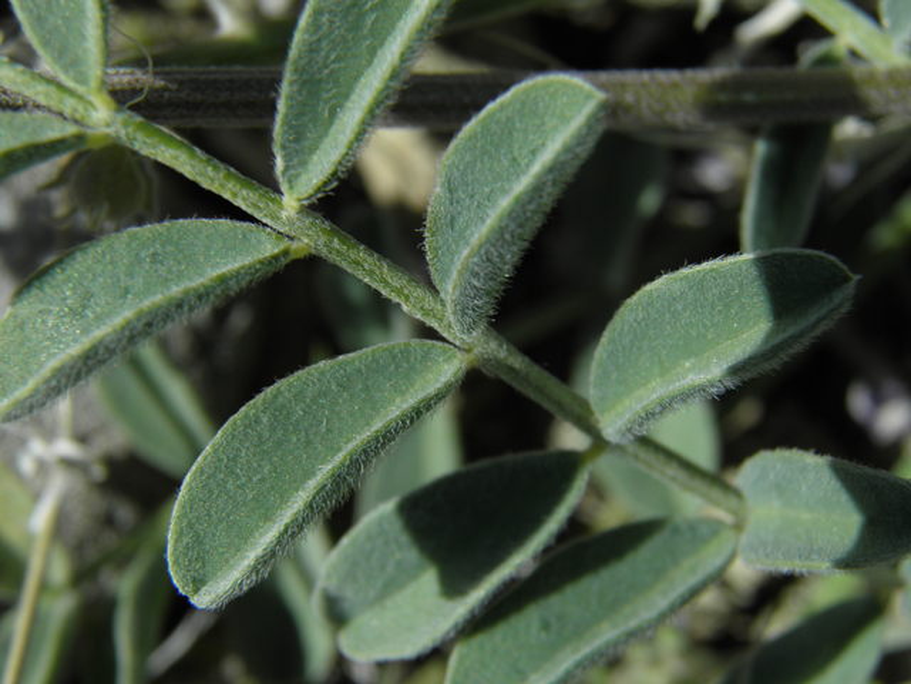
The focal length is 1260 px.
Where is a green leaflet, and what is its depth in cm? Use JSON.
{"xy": [296, 459], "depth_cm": 4.2}
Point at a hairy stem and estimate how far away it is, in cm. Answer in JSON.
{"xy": [403, 295], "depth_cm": 4.4}
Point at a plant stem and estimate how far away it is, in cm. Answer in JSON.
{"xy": [477, 89], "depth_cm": 5.5}
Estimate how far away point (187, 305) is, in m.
0.042
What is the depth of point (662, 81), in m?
0.057
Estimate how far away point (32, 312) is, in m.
0.042
